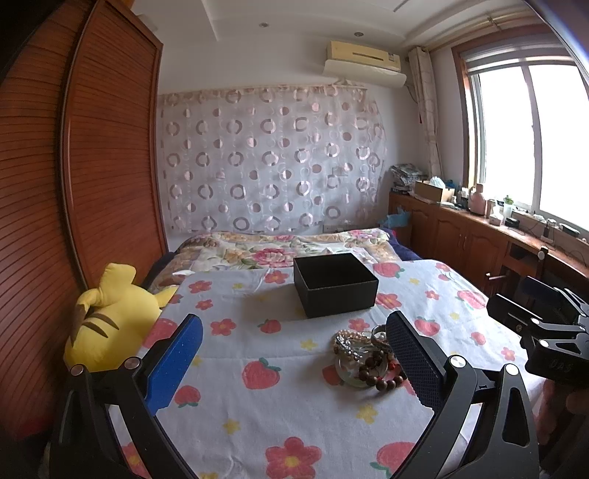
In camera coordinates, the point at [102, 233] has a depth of 2.2 ft.
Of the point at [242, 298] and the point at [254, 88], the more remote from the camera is the point at [254, 88].
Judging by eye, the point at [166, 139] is 5.9 ft from the camera.
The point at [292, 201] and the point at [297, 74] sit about 4.4 ft from each other.
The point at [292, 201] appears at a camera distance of 7.3 ft.
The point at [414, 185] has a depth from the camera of 6.4 ft.
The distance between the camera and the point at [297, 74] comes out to 5.7 ft.
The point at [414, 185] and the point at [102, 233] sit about 7.9 ft from each other.
